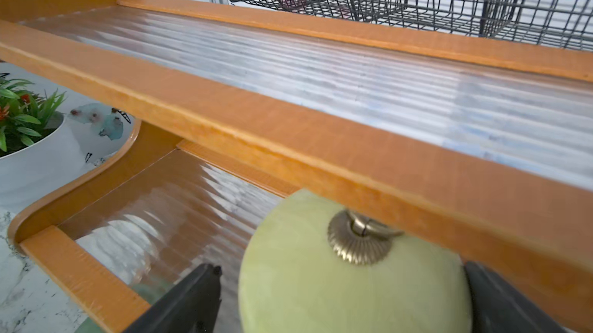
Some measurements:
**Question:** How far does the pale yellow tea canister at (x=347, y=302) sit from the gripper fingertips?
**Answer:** Straight-line range from the fingertips to the pale yellow tea canister at (x=347, y=302): 1.0 in.

